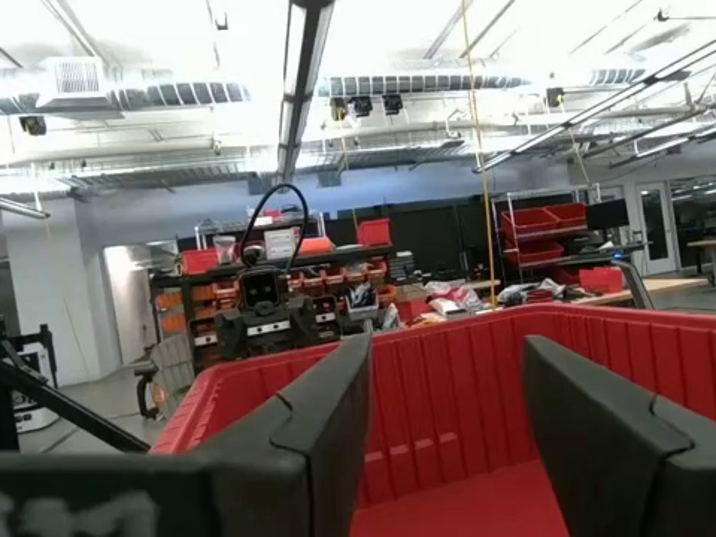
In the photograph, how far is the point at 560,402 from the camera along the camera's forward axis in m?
0.08

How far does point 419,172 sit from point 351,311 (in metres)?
3.63

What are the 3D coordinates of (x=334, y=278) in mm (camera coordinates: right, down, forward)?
(-108, 48, 2421)

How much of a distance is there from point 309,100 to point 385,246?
1.43 metres

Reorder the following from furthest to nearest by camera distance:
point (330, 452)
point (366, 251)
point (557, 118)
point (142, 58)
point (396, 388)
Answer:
point (557, 118)
point (142, 58)
point (366, 251)
point (396, 388)
point (330, 452)

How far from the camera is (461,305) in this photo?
2.75 metres

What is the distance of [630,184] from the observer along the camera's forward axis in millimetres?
5540

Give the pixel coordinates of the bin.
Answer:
(518, 418)

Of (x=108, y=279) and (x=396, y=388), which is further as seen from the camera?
(x=108, y=279)

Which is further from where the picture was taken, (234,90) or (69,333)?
(69,333)

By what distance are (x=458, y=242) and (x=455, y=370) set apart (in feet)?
13.45

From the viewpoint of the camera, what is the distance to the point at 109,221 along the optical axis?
18.755 ft

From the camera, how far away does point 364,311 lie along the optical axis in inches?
94.61

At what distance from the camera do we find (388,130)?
17.057ft

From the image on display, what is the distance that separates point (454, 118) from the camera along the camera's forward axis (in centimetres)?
519.2

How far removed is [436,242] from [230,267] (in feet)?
8.46

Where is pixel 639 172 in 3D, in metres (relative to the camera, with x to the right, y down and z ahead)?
(3.361, -1.151, 5.546)

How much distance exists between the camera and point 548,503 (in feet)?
1.56
